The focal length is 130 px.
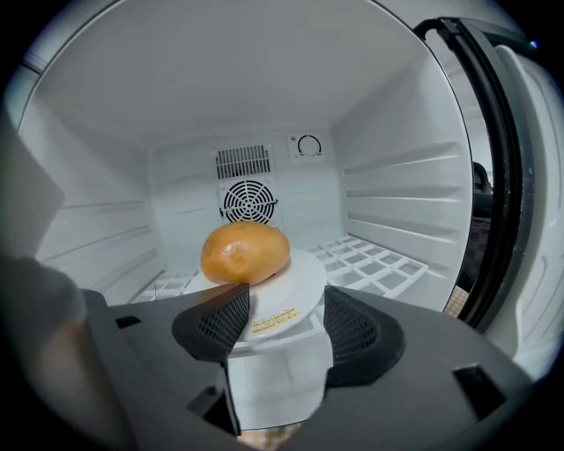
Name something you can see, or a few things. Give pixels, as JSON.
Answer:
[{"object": "white plate", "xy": [294, 291]}, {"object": "golden-brown food", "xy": [245, 252]}]

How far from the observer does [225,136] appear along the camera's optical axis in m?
0.18

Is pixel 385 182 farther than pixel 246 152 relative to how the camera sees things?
No

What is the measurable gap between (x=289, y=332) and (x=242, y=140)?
0.841 ft

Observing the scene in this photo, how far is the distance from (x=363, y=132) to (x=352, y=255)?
18.6 cm

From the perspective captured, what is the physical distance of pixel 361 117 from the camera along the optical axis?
0.492ft

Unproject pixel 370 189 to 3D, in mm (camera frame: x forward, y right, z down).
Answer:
(181, 135, -53)

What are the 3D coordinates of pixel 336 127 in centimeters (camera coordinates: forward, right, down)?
(20.3, 9.8, -17.8)

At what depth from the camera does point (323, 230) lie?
252 mm

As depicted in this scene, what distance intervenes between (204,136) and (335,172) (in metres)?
0.24

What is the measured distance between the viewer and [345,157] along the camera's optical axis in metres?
0.21

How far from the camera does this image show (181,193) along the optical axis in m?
0.19

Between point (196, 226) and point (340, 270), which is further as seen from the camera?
point (196, 226)

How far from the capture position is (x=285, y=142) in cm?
21.2

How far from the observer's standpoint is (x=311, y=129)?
21.3 centimetres

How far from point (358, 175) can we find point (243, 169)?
0.622ft

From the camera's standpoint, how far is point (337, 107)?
14.9 centimetres

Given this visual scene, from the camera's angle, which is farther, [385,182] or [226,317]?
[385,182]
